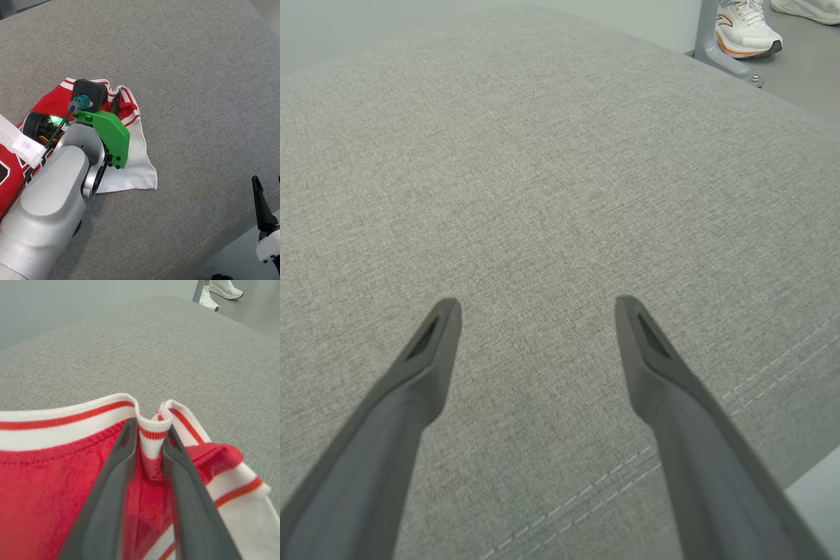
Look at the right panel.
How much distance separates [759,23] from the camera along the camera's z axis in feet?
3.550

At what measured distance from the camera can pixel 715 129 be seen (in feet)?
0.765

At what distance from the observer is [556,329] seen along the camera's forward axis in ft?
0.522

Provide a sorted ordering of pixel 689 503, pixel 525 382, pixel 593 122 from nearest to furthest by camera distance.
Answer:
pixel 689 503, pixel 525 382, pixel 593 122

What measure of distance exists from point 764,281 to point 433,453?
15.4cm

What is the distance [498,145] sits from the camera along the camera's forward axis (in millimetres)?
226

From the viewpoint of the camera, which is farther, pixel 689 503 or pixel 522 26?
pixel 522 26

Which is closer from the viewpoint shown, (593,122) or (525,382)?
(525,382)

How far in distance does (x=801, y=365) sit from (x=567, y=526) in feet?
0.370

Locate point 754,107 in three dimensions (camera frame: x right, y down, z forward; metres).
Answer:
(0.122, -0.109, 0.251)

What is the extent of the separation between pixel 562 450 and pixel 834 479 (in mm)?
499

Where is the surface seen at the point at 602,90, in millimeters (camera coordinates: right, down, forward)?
(29, -130, 264)

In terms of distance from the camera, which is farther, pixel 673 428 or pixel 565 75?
pixel 565 75

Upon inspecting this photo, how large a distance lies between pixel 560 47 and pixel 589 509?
13.00 inches

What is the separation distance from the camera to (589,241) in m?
0.183

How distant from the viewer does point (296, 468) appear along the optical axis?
0.421ft

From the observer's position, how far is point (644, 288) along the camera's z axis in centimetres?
17.1

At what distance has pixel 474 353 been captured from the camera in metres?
0.152

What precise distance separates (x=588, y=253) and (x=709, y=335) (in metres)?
0.062

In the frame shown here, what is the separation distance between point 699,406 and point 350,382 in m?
0.131

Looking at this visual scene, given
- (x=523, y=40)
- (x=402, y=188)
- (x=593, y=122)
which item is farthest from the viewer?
(x=523, y=40)

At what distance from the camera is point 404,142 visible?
23.2 cm

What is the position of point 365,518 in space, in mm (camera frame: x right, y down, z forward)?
(-29, 36, 54)
